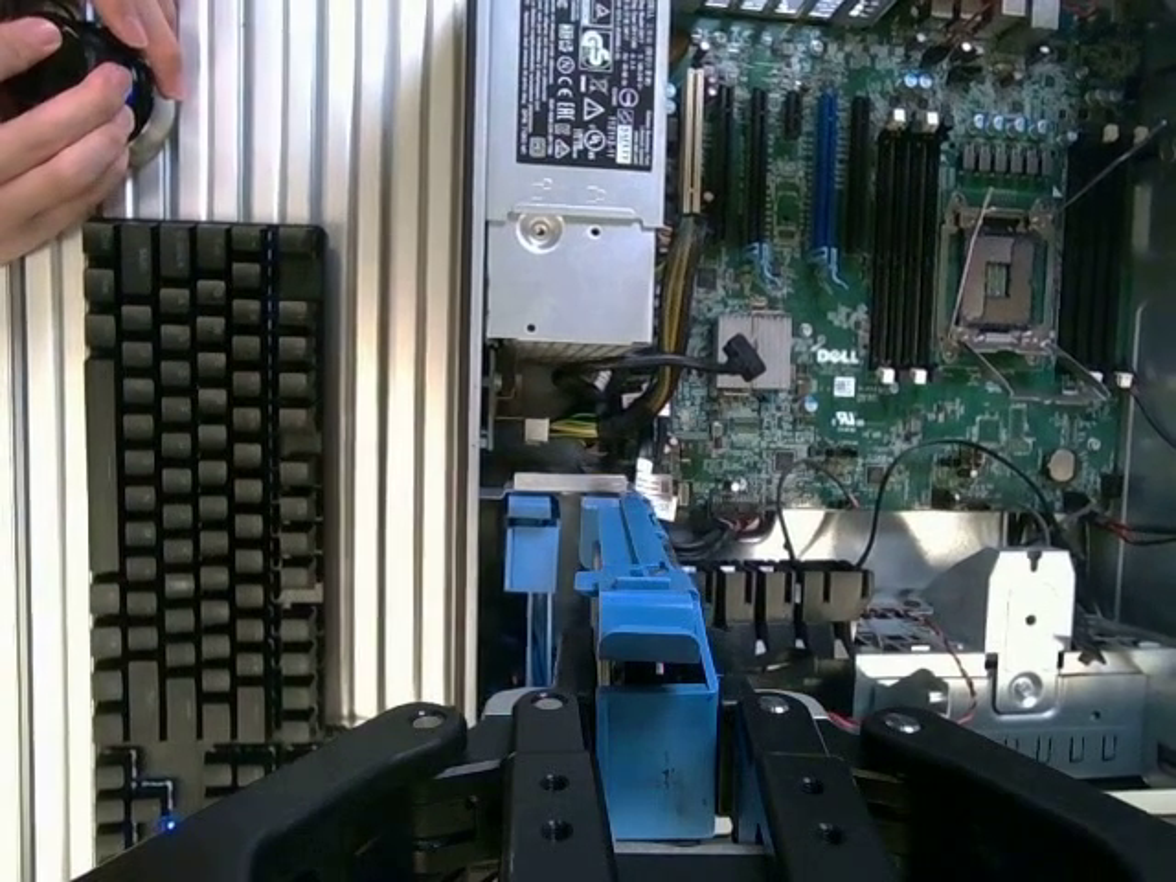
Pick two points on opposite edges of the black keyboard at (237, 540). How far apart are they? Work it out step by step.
True size ≈ 12.1 cm
Opposite edges: (90, 540), (320, 540)
Size in the image = 320 - 90 = 230 px
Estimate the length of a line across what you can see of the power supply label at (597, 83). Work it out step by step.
True size ≈ 5.0 cm
Opposite edges: (518, 82), (654, 85)
Size in the image = √((654 - 518)² + (85 - 82)²) = 136 px
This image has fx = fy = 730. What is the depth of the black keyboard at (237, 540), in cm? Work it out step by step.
Distance = focal length · true size / size in the image = 730 · 12.1 / 230 = 38.4 cm
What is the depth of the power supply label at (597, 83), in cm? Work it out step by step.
Distance = focal length · true size / size in the image = 730 · 5.0 / 136 = 26.8 cm
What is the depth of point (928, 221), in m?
0.436
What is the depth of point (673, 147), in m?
0.414
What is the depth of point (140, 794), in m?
0.404
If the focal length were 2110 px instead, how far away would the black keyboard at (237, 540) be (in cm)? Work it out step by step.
Distance = focal length · true size / size in the image = 2110 · 12.1 / 230 = 111.0 cm
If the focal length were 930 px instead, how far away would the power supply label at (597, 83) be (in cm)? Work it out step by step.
Distance = focal length · true size / size in the image = 930 · 5.0 / 136 = 34.2 cm
